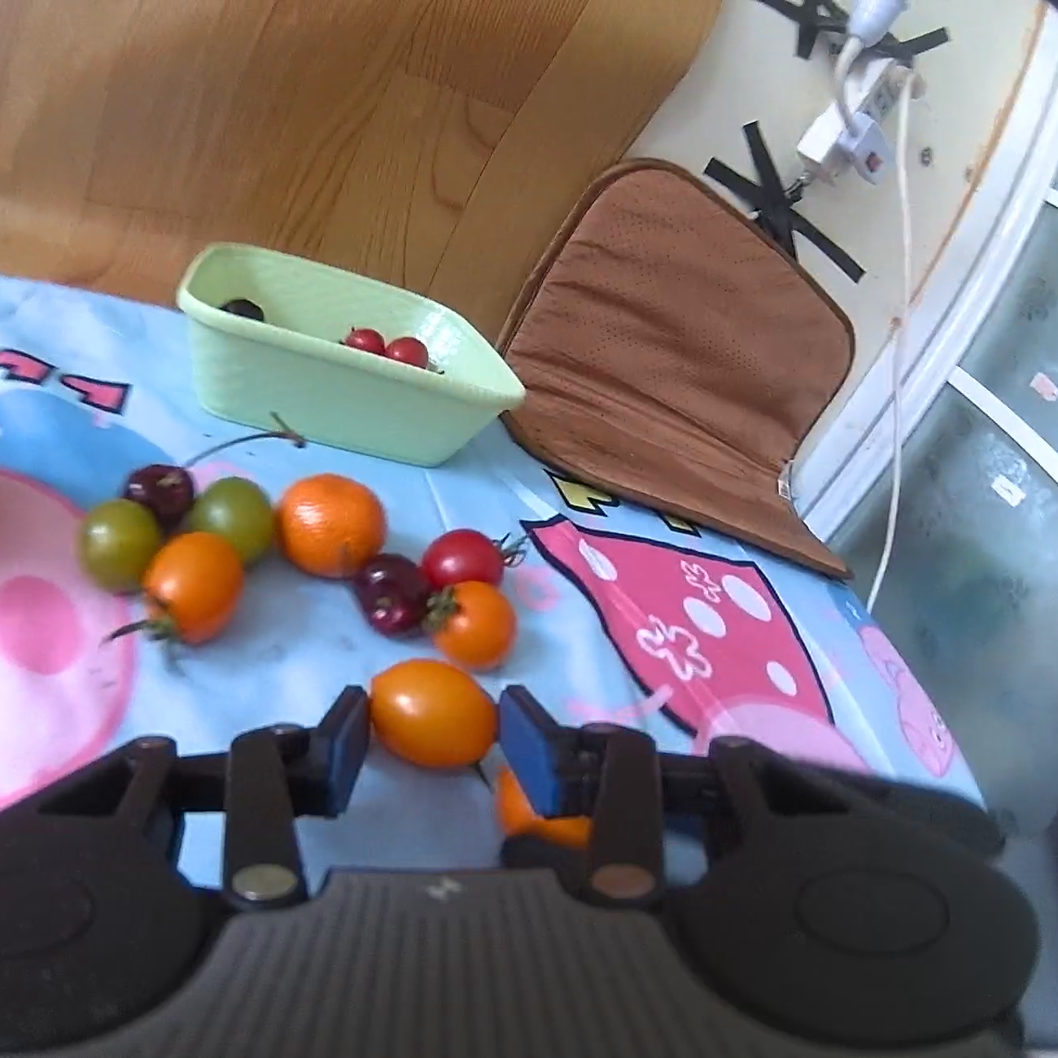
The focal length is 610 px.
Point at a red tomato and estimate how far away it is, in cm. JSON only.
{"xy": [463, 558], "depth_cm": 21.2}
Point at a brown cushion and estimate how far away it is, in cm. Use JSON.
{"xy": [681, 359], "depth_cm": 47.8}
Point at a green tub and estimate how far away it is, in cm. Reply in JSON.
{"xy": [339, 391], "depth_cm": 25.0}
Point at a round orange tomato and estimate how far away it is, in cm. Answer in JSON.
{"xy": [475, 623], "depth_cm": 19.0}
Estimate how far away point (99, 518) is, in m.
0.154
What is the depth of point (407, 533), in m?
0.248
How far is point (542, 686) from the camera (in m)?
0.210
